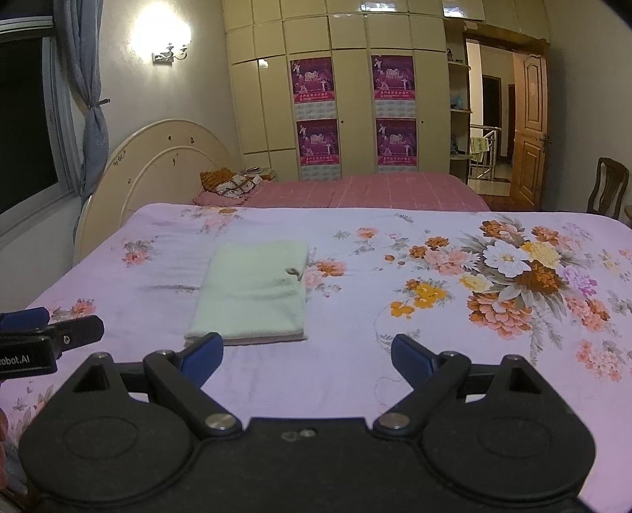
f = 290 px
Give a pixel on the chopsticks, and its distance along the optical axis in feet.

I can't tell, because I don't see any chopsticks.

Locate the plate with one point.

I can't answer that: there isn't a plate in the photo.

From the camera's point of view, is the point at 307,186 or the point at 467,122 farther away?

The point at 467,122.

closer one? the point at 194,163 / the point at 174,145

The point at 174,145.

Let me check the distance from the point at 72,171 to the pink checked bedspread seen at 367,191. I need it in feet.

5.8 feet.

